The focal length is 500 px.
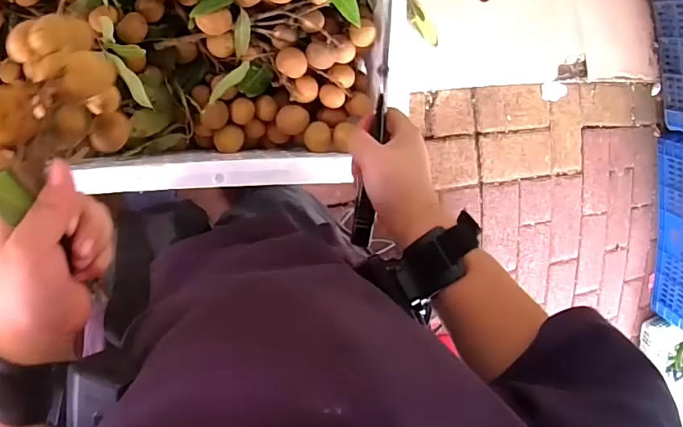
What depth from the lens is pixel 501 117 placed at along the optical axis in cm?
108.6

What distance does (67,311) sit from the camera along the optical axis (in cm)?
20.8

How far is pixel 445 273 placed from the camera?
1.029 feet

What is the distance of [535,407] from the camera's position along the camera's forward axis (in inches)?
8.41

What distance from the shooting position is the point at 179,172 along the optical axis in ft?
1.43

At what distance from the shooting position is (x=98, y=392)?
194 mm

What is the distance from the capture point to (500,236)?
118.2 centimetres
